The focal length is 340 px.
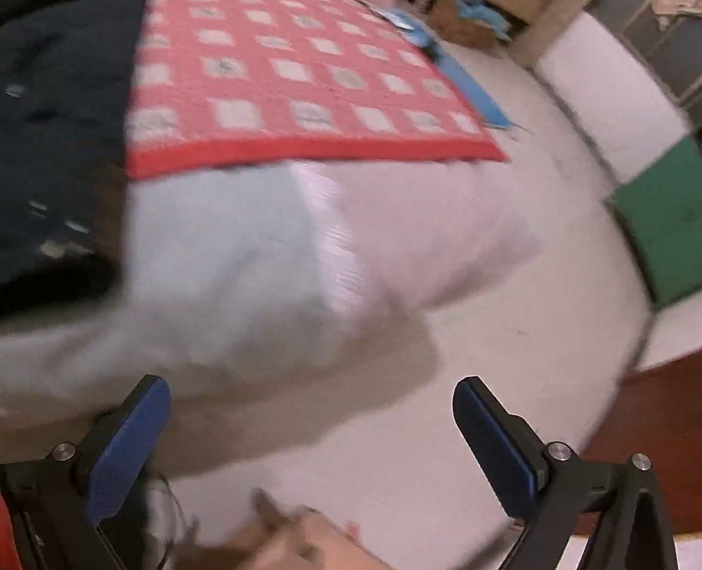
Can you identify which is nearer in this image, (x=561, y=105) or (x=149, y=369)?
(x=149, y=369)

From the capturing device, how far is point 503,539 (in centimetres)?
70.0

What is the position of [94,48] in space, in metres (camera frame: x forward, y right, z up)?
(0.208, -0.252, 0.244)

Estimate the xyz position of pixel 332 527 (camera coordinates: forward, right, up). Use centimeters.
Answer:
(32.8, -1.4, -28.4)

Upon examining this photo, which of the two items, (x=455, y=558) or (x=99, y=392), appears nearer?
(x=99, y=392)

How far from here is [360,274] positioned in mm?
273

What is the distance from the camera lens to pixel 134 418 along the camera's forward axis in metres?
0.075

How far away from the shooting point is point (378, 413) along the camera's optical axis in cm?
71.0

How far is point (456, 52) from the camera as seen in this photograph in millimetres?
1763

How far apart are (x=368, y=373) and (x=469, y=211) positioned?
0.480 meters

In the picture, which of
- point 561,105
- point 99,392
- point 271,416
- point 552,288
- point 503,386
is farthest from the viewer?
point 561,105

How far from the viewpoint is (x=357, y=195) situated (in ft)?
0.945

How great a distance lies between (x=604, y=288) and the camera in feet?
4.419

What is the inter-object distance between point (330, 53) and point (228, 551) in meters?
0.732

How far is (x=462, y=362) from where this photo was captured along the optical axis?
84.4 centimetres

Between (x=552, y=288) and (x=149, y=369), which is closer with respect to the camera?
(x=149, y=369)

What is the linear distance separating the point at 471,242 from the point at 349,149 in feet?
0.521

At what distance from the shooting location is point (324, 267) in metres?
0.256

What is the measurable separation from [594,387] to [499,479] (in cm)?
140.0

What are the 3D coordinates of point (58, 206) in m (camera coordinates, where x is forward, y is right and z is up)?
(0.139, -0.166, 0.045)

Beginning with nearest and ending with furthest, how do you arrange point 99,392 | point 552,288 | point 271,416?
point 99,392 < point 271,416 < point 552,288

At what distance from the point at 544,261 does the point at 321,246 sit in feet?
3.926

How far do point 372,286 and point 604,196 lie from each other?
8.041ft
